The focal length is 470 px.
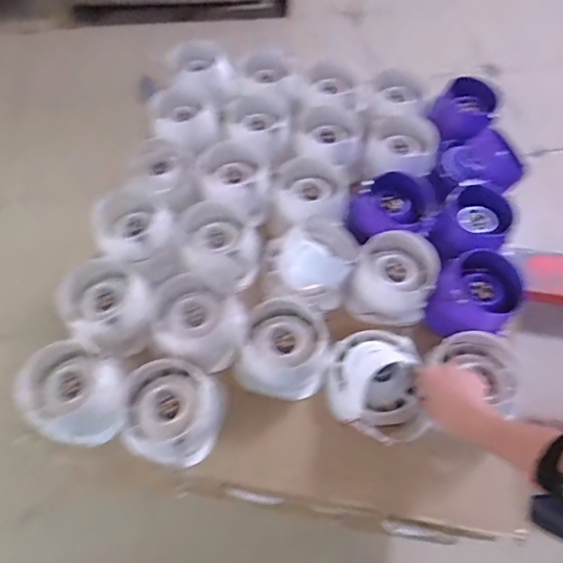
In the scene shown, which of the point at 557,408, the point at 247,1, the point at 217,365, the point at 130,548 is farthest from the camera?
the point at 247,1

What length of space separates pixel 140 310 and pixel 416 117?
62.6 centimetres

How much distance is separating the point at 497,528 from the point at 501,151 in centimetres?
62.2

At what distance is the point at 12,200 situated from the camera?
206.1 centimetres

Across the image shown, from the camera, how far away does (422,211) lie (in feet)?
2.88

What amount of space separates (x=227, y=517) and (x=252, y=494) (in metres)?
0.36

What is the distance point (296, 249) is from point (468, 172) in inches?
15.08

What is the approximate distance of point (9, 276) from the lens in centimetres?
205.4

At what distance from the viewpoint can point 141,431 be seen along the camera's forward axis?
64.5cm

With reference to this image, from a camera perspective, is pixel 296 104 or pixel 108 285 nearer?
pixel 108 285

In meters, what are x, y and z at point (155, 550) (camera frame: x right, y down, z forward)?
(-0.285, 0.607, 1.055)

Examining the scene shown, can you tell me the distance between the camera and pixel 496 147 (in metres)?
0.86

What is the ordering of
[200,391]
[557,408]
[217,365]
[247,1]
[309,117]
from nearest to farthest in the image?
[200,391]
[217,365]
[309,117]
[557,408]
[247,1]

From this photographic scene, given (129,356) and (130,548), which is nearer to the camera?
(129,356)

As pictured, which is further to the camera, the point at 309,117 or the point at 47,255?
the point at 47,255

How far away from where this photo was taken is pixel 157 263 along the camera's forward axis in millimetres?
789

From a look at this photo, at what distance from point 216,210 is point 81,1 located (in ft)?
6.01

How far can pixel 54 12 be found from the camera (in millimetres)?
2074

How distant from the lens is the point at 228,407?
0.74 meters

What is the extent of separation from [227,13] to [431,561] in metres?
2.16

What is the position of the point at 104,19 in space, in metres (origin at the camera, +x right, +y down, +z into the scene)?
(-0.808, -1.198, 2.138)

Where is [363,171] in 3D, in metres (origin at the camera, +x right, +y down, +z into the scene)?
(0.158, -0.212, 0.906)

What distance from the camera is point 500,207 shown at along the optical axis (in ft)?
2.63
